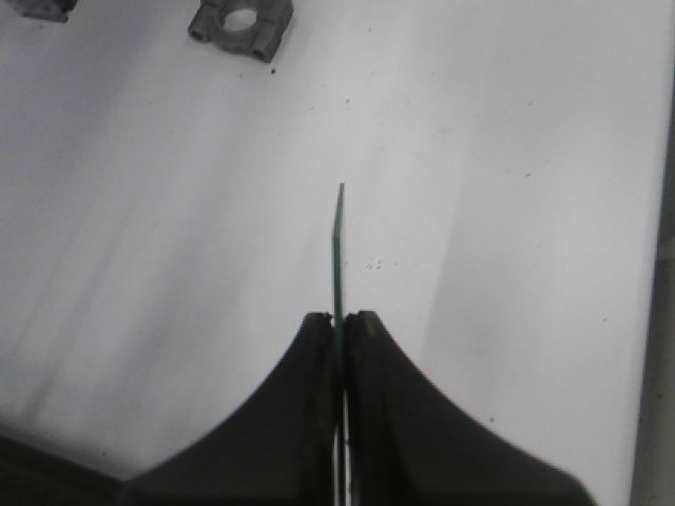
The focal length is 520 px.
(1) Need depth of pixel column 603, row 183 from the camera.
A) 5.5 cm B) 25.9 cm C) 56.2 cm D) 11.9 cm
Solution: B
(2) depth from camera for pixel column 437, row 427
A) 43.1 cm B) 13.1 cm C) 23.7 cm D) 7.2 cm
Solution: D
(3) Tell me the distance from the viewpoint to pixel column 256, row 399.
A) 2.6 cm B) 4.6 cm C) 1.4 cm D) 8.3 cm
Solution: D
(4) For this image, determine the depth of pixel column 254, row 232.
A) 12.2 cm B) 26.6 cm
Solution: B
